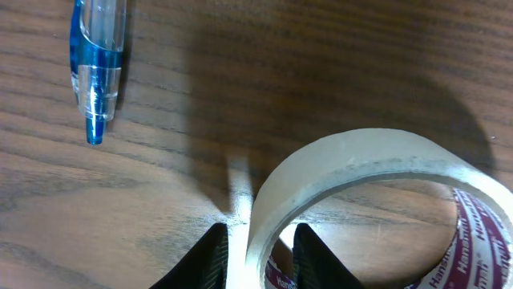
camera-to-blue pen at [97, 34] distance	7 centimetres
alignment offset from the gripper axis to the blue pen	left by 4 centimetres and up by 7 centimetres
